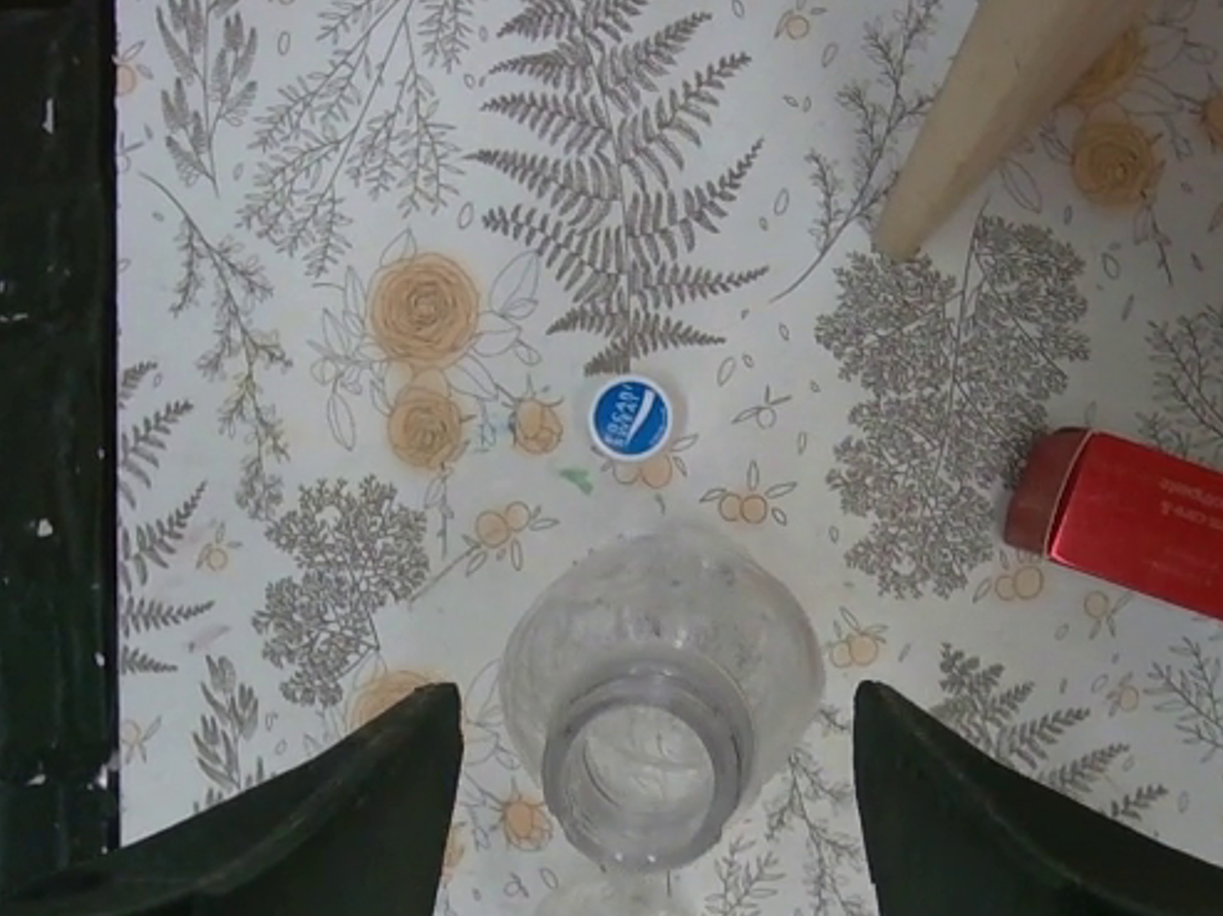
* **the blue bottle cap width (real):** 2.8 cm.
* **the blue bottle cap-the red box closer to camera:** The red box.
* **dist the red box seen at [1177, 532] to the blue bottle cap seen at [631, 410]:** 17.0 cm.
